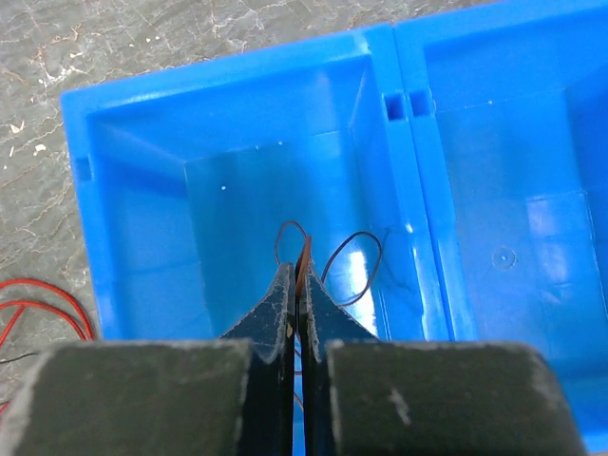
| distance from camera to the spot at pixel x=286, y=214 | 270 mm. |
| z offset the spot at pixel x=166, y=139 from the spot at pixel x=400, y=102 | 58 mm. |
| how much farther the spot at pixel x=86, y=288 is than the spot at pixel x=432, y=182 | 124 mm. |
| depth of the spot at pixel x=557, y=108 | 258 mm. |
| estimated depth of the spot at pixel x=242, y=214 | 271 mm. |
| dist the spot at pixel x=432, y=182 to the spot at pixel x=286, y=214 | 132 mm. |
